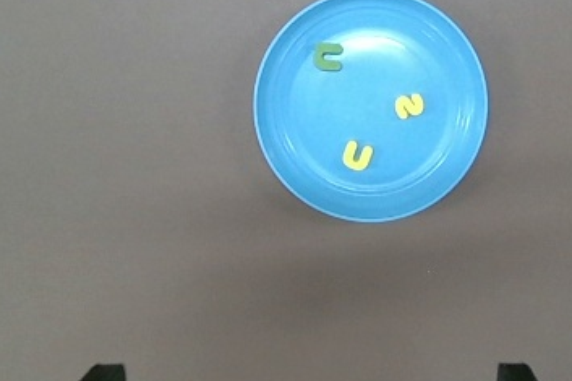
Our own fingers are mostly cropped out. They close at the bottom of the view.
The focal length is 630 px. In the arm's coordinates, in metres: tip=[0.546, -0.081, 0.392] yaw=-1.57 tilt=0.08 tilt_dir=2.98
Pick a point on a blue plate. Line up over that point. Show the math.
Blue plate: pixel (371, 96)
Spot straight below the gripper: (347, 135)
Offset right in the image ≈ 0.021 m
Offset up in the image ≈ 0.033 m
Image right, in the arm's axes = (cos(yaw), sin(yaw)) = (cos(-1.57), sin(-1.57)) = (0.001, -1.000)
Image up, in the arm's axes = (-sin(yaw), cos(yaw)) = (1.000, 0.001)
Move = offset right × image right + offset up × image up = 0.021 × (0.001, -1.000) + 0.033 × (1.000, 0.001) = (0.033, -0.021) m
Goal = tip + move = (0.546, -0.081) + (0.033, -0.021) = (0.579, -0.102) m
Distance to move = √(0.033² + (-0.021)²) = 0.039 m
Already lined up (within 0.02 m)? 0.039 ≥ 0.02, so no
